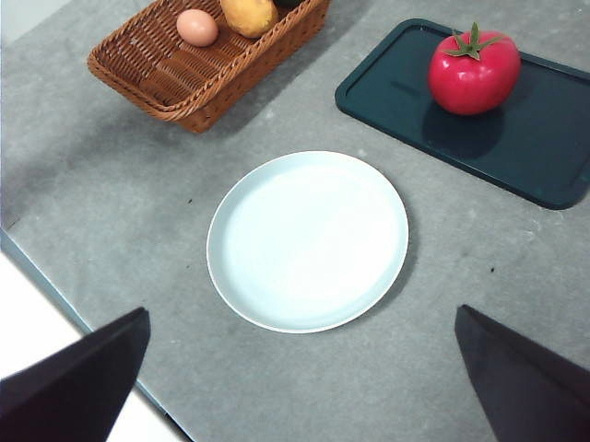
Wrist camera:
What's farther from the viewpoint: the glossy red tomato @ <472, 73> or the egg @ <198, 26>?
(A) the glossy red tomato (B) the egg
B
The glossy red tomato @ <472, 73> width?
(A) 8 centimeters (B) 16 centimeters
A
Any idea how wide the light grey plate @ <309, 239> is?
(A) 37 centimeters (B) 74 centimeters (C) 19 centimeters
C
